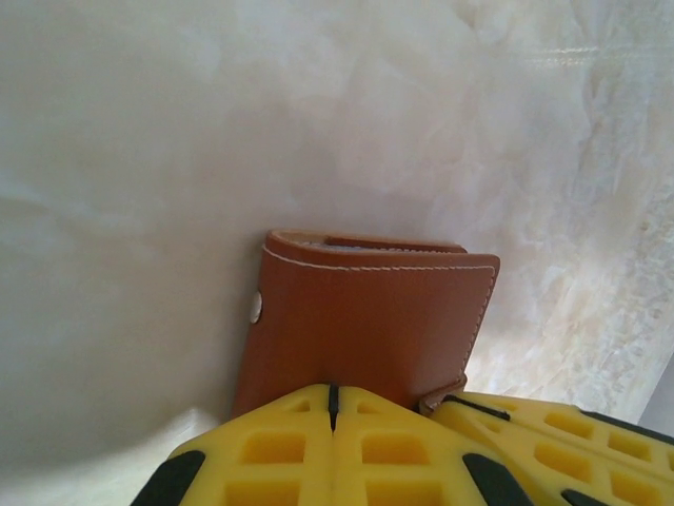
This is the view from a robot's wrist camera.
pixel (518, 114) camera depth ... 13.2 centimeters.
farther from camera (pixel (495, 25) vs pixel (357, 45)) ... Pixel (495, 25).
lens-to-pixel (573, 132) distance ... 15.9 centimeters.
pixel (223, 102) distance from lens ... 7.3 centimeters.
